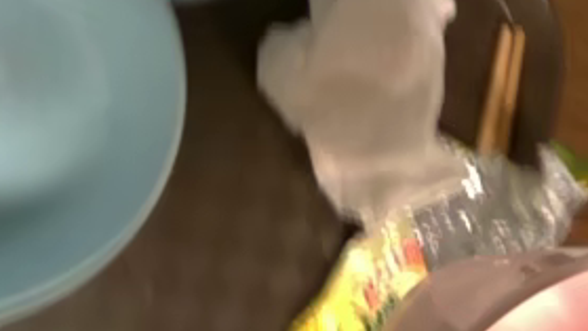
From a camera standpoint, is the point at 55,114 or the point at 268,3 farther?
the point at 268,3

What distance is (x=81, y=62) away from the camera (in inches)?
8.87

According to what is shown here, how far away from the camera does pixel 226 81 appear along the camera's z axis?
250mm

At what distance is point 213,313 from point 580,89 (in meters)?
0.213

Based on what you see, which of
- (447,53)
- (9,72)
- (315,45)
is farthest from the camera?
(447,53)

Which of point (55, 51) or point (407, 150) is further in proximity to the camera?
point (407, 150)

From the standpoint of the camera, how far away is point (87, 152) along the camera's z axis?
0.220 meters

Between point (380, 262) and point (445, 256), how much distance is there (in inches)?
1.09

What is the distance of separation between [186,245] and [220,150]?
0.035 meters

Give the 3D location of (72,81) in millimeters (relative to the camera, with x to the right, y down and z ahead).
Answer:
(-68, -26, 225)

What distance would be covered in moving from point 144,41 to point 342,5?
75mm

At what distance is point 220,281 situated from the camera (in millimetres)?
247

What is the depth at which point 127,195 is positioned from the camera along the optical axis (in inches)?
7.77

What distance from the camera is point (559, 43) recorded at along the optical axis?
0.323 m

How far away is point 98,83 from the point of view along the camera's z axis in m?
0.224

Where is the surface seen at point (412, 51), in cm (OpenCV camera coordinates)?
(4.6, -4.3, 26.1)

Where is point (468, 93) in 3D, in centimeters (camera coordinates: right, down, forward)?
(7.7, -3.1, 29.5)

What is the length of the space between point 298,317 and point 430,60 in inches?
4.41

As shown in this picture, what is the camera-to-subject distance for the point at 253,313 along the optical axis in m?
0.251

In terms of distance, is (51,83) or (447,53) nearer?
(51,83)

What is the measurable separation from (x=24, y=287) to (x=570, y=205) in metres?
0.181

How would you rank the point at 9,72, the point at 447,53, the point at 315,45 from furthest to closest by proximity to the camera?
the point at 447,53 > the point at 315,45 > the point at 9,72

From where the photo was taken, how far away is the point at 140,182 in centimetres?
19.7
